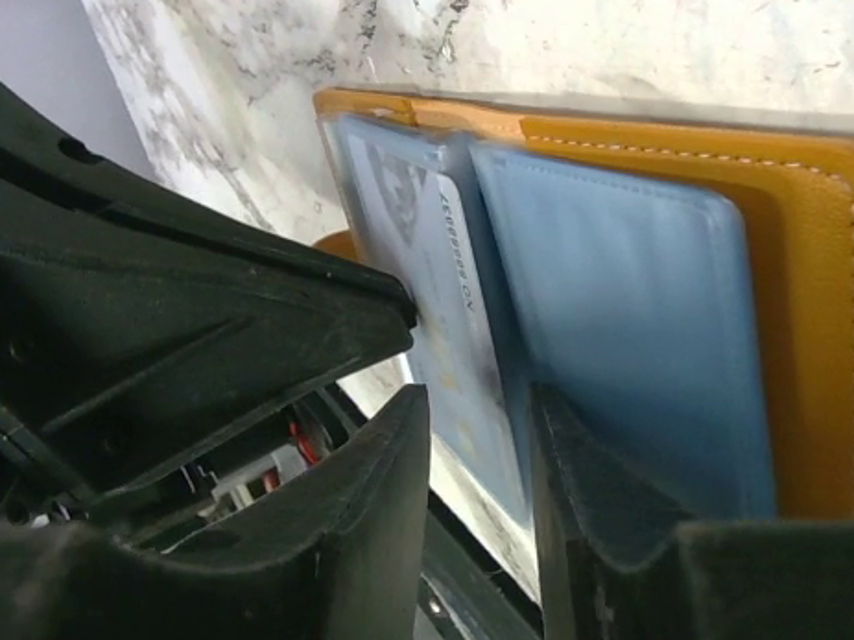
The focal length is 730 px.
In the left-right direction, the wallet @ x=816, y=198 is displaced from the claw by 3.9 centimeters right.
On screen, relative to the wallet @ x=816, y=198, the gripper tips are lower.
